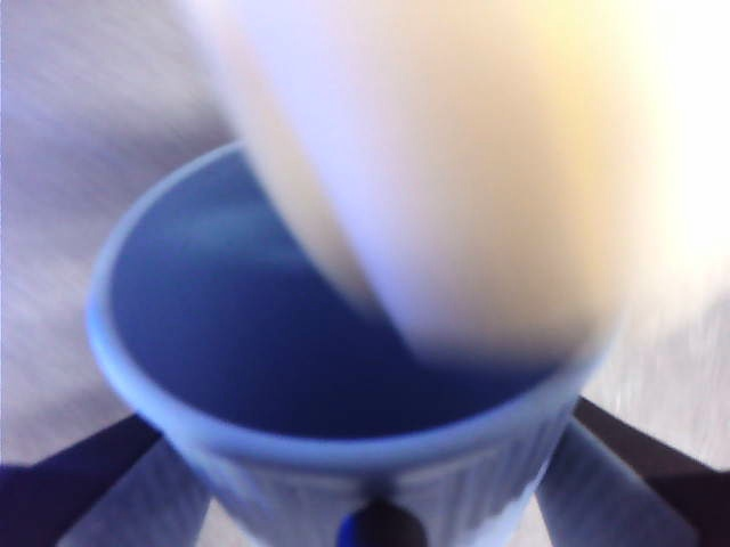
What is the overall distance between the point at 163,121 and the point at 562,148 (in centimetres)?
14.2

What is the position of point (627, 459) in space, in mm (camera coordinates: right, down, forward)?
(34, 25, 69)

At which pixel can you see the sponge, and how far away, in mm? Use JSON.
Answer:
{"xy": [456, 171], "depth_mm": 146}

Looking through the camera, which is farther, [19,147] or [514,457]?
[19,147]

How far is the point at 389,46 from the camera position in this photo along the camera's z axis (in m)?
0.147

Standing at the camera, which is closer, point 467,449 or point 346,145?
point 467,449

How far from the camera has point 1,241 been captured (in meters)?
0.118

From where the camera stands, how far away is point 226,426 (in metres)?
0.067

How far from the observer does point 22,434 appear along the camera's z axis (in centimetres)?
13.3

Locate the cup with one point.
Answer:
(332, 377)

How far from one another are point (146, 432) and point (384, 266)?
6.4 cm

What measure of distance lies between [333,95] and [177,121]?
0.136 ft

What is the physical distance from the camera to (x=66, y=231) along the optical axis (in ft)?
0.411

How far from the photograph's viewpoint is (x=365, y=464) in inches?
2.62

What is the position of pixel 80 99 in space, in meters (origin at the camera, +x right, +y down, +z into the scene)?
(-0.068, -0.040, 0.119)

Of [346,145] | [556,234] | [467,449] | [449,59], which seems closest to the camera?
[467,449]

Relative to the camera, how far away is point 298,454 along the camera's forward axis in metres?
0.066

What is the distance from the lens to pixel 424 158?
14.0 cm

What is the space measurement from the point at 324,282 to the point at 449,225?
3.4 cm
